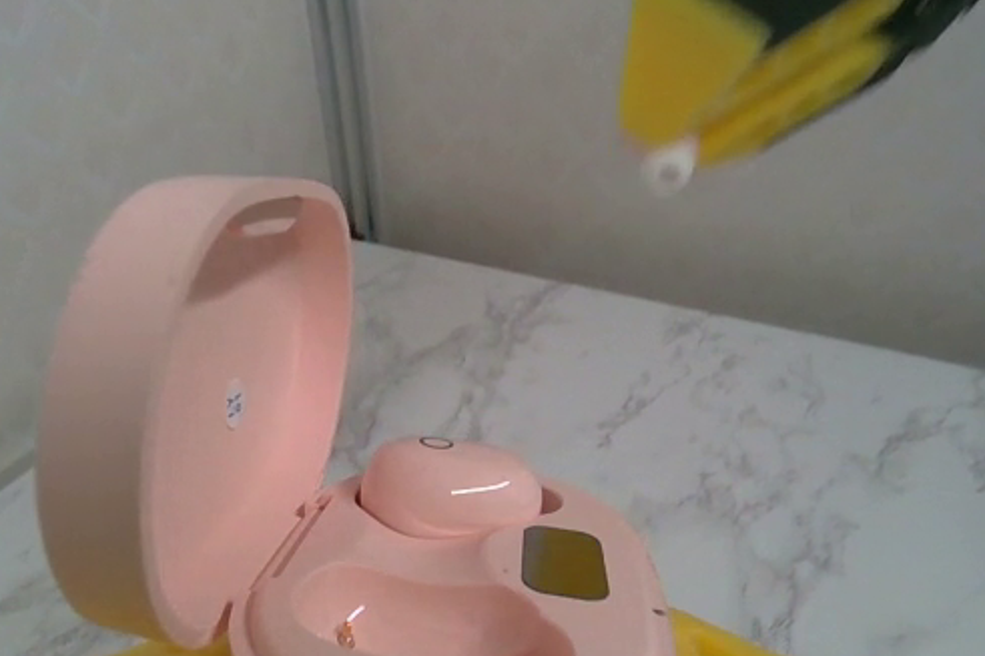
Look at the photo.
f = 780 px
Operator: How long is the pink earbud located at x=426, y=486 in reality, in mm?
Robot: Around 21 millimeters, longest side.
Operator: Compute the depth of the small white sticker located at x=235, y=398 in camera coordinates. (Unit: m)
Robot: I'd say 0.081 meters.
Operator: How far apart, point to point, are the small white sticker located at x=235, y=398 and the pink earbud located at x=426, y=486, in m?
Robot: The distance is about 0.022 meters.
